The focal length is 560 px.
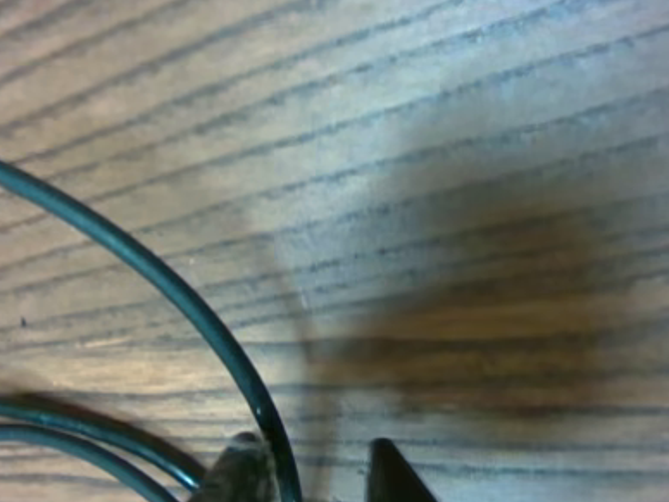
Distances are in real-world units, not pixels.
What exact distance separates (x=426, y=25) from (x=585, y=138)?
35 mm

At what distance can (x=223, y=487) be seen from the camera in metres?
0.07

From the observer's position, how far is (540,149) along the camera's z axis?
0.334 ft

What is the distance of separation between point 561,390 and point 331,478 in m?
0.05

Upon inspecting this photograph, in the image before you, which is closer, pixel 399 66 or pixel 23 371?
pixel 399 66

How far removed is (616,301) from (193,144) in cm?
8.8

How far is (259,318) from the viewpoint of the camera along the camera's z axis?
0.389 feet

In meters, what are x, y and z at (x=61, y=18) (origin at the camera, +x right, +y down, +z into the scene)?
(-0.061, -0.052, 0.124)

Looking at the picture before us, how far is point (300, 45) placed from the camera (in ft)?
0.36

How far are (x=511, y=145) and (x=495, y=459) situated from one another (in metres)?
0.06

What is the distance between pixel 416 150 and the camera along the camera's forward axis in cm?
10.7

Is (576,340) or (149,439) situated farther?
(149,439)

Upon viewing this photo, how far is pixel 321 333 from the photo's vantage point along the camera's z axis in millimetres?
116

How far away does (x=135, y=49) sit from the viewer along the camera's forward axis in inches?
4.72

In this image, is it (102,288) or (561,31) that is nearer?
(561,31)

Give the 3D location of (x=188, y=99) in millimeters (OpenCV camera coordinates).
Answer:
(-31, -32, 118)

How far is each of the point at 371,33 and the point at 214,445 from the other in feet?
0.31

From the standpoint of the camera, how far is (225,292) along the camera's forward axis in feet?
0.39

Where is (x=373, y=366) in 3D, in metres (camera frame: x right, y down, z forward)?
(0.008, 0.023, 0.113)

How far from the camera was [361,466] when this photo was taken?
116mm

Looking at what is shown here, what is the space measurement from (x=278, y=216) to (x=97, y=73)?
0.172ft
